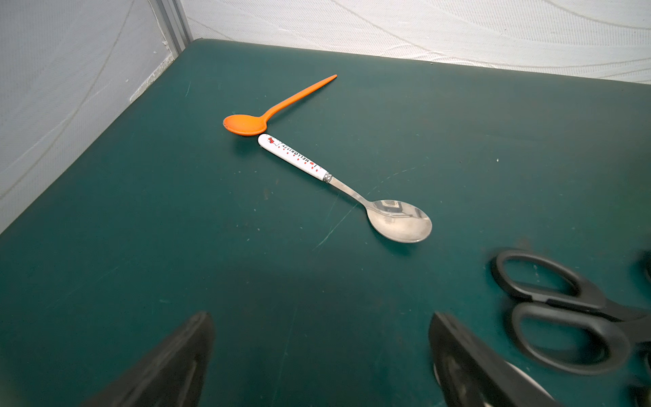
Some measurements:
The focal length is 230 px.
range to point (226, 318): 146 millimetres
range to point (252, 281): 160 millimetres
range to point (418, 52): 370 millimetres
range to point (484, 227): 191 millimetres
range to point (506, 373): 63 millimetres
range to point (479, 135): 260 millimetres
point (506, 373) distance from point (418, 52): 420 millimetres
